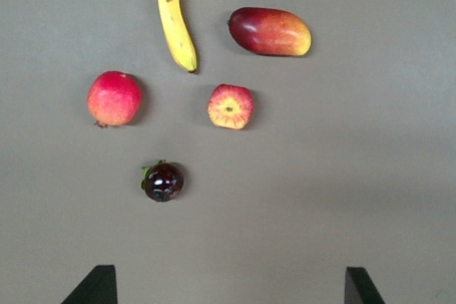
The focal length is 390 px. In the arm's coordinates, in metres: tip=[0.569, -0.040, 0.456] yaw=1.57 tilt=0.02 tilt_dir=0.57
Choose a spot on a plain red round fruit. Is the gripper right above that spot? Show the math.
Plain red round fruit: pixel (114, 95)
Going straight down, the gripper lands at: (246, 149)
Gap right in the picture ≈ -0.183 m
Gap up in the picture ≈ 0.089 m
Picture right, in the arm's axes = (cos(yaw), sin(yaw)) = (cos(1.57), sin(1.57)) = (0.001, 1.000)
Picture up, in the arm's axes = (-sin(yaw), cos(yaw)) = (-1.000, 0.001)
Move = gap right × picture right + gap up × picture up = -0.183 × (0.001, 1.000) + 0.089 × (-1.000, 0.001) = (-0.089, -0.183) m
Goal = tip + move = (0.569, -0.040) + (-0.089, -0.183) = (0.480, -0.223) m
Length of the move = √((-0.089)² + (-0.183)²) = 0.203 m
Lined up (within 0.02 m)? 0.203 ≥ 0.02, so no
